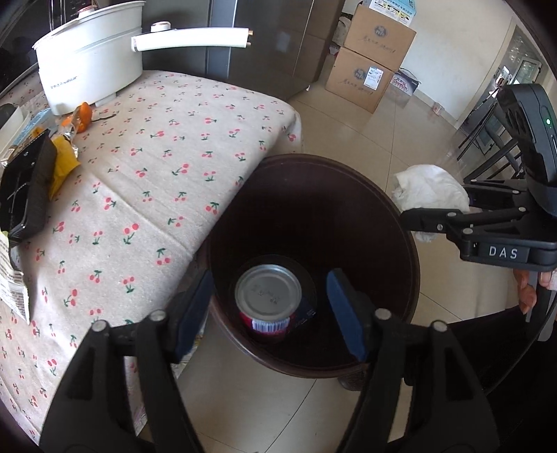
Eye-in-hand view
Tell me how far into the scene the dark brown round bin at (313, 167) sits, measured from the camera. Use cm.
That's 27.6 centimeters.

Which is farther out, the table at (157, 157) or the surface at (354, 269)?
The surface at (354, 269) is farther.

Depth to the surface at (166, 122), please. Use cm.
Around 22.5 centimeters.

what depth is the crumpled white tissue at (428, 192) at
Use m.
Roughly 0.129 meters.

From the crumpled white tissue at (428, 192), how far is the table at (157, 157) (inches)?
Approximately 9.7 inches.

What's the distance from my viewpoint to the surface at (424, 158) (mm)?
It's 931 millimeters away.

